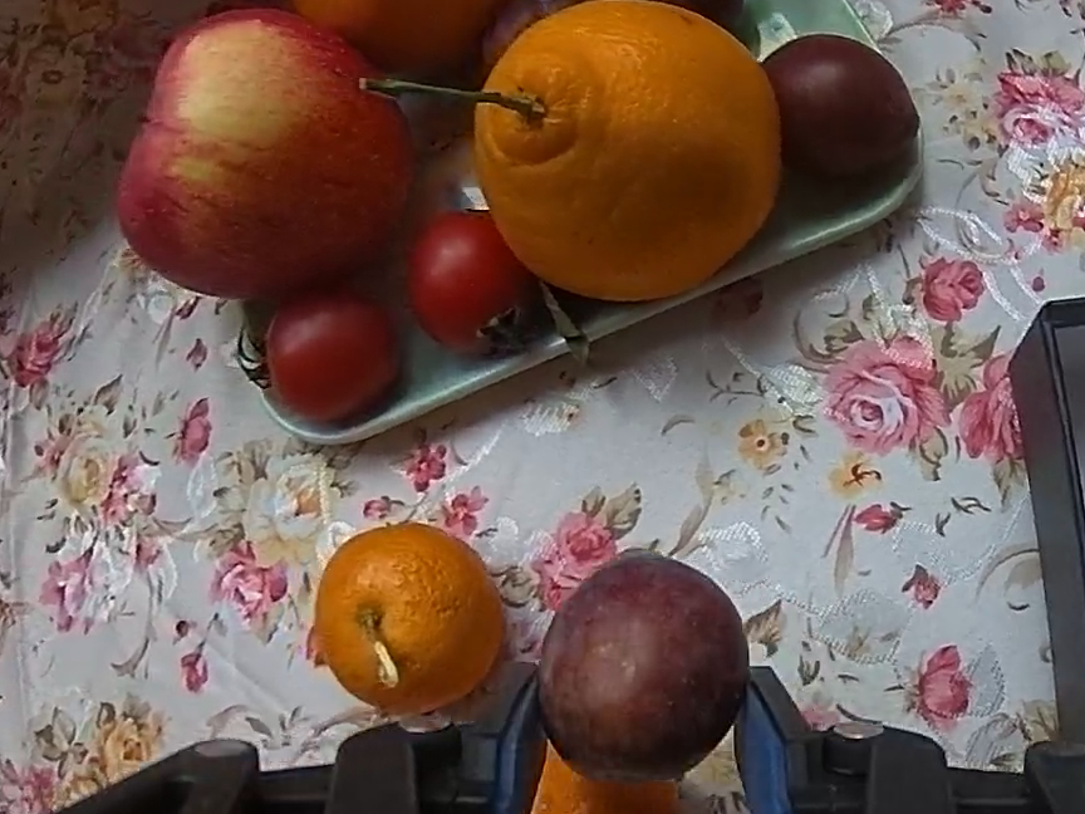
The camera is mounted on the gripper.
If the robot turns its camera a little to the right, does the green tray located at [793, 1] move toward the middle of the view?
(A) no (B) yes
(B) yes
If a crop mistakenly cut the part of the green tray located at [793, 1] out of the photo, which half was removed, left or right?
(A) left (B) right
(B) right
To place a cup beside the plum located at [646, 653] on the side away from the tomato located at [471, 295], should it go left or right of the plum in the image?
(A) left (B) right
(B) right
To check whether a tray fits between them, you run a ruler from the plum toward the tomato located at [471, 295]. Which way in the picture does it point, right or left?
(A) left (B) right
(A) left
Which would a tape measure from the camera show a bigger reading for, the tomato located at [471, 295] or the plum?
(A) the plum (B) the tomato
(B) the tomato
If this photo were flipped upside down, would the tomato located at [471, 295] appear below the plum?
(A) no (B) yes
(B) yes
